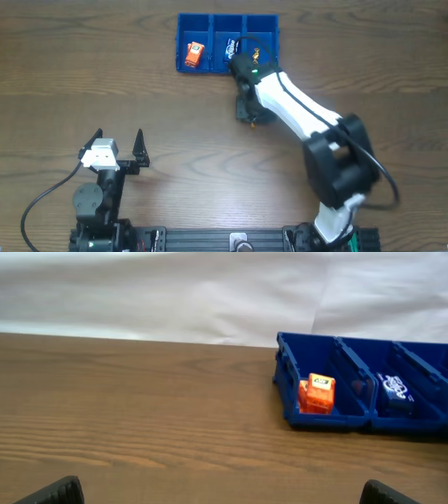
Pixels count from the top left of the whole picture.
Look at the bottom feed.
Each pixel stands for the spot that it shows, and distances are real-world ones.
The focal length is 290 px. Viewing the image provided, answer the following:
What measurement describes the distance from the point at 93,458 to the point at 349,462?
306mm

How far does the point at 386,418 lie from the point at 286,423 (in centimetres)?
13.1

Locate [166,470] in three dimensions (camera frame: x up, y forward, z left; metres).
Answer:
(-0.103, 0.317, 0.065)

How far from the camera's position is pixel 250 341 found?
62.2cm

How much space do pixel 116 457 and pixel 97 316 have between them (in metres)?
0.38

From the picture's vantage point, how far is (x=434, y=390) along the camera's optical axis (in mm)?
389

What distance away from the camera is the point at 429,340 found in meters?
0.64

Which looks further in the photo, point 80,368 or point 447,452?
point 80,368

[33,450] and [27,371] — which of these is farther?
[27,371]

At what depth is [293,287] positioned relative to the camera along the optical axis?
563 millimetres

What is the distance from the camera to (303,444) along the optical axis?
37.3 centimetres

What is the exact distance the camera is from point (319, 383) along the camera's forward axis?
409 mm

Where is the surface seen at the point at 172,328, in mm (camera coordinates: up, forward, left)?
(104, 610, 109)

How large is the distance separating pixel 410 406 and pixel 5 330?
767 mm

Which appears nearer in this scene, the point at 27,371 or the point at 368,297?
the point at 27,371

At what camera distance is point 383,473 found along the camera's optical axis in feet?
1.11

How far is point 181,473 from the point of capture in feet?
1.03

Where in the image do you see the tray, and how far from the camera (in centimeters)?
(381,421), 38.1 centimeters
